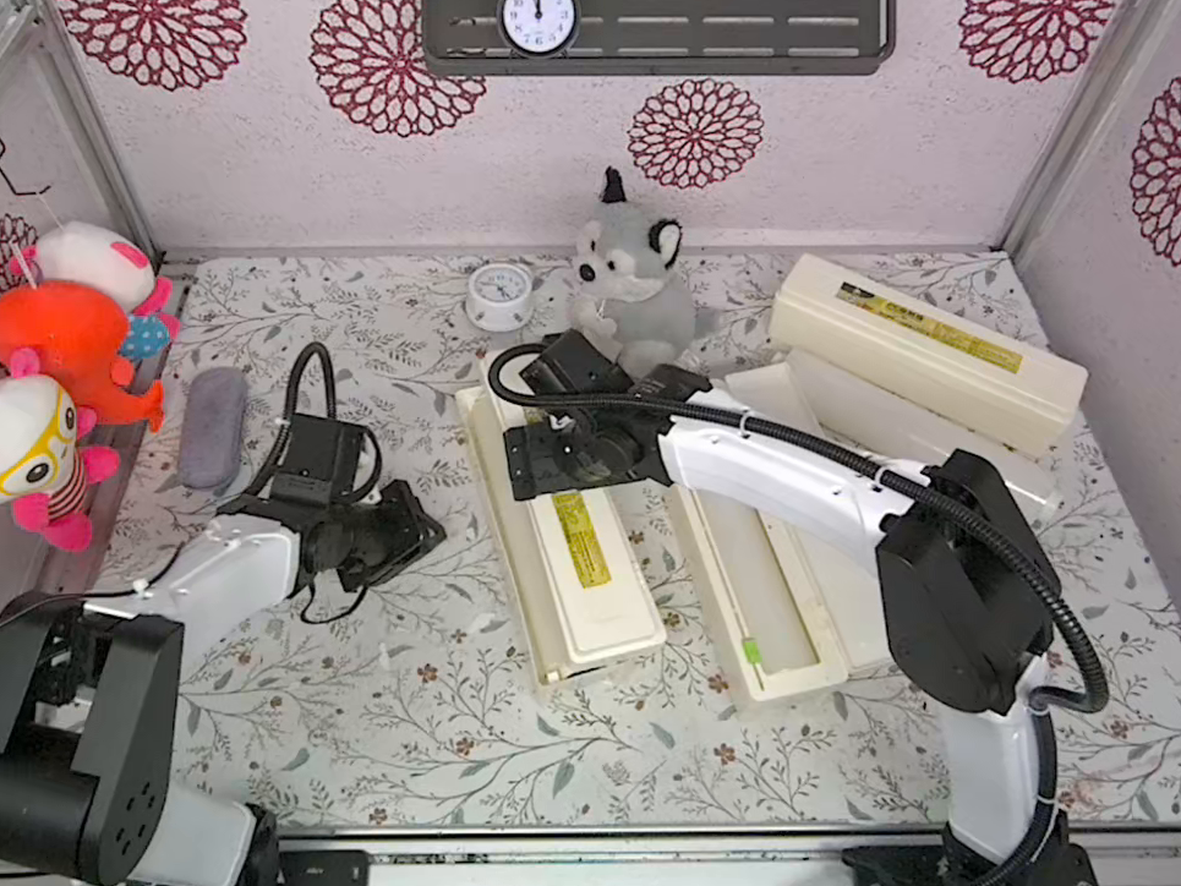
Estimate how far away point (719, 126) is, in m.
1.145
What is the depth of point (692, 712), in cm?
86.2
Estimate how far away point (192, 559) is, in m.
0.571
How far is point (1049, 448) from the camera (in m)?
1.027
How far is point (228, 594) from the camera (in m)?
0.569
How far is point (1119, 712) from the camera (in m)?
0.857
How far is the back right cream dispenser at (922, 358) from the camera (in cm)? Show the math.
Endpoints: (902, 405), (941, 311)
Physical size ≈ 11.7 cm
Size in the image = √((941 - 902)² + (405 - 311)²) = 102 px
Focal length ≈ 910 px
Depth = focal length · physical size / size in the image = 910 · 11.7 / 102 = 104.4 cm
